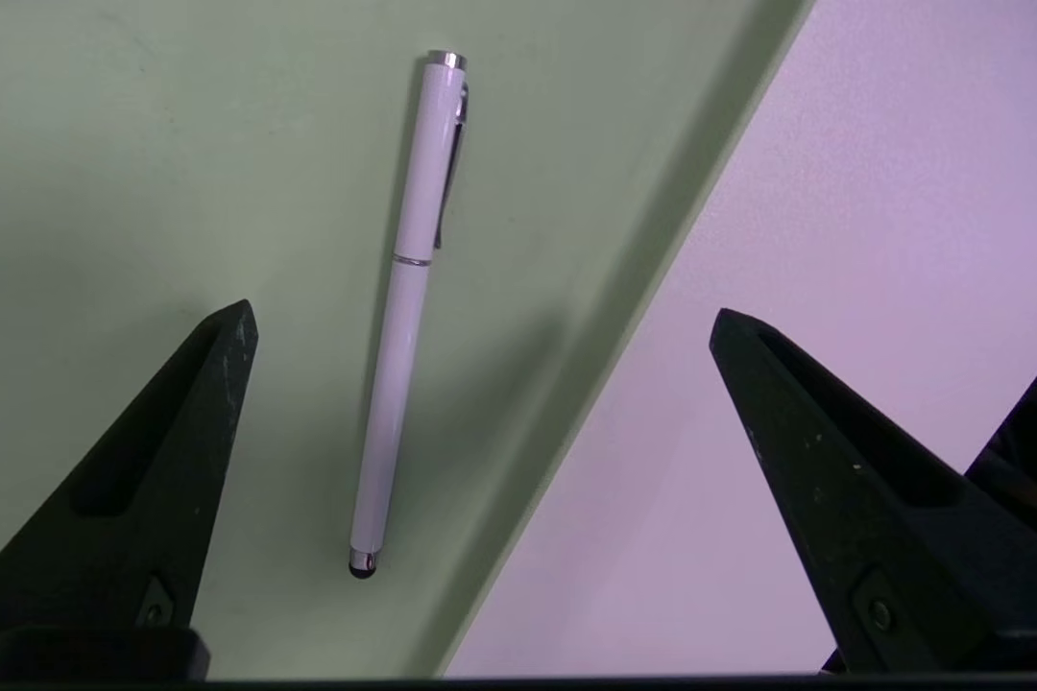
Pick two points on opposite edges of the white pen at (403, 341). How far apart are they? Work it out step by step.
True span ≈ 13.6 cm
Endpoints: (365, 577), (451, 52)
Span in pixels = √((451 − 365)² + (577 − 52)²) = 532 px
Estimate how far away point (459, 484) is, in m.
0.175
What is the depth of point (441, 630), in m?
0.187
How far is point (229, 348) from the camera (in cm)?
10.8
